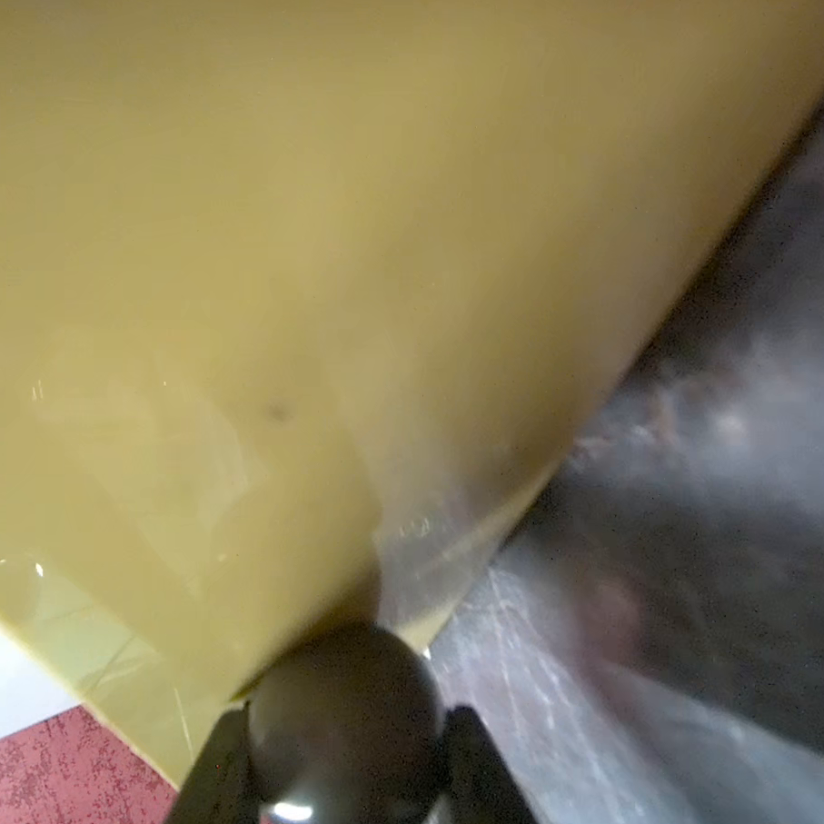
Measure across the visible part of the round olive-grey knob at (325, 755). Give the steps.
Actual size ≈ 2.6 cm
Opposite edges: (257, 787), (440, 704)
Size in the image = √((440 - 257)² + (787 - 704)²) = 201 px
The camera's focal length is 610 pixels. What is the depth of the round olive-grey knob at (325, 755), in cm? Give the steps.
Distance from the camera = focal length × actual size / size in the image = 610 × 2.6 / 201 = 7.9 cm
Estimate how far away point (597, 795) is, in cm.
9.8
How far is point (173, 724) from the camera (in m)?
0.09
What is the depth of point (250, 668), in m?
0.09
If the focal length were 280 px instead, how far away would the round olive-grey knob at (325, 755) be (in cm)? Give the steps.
Distance from the camera = focal length × actual size / size in the image = 280 × 2.6 / 201 = 3.6 cm
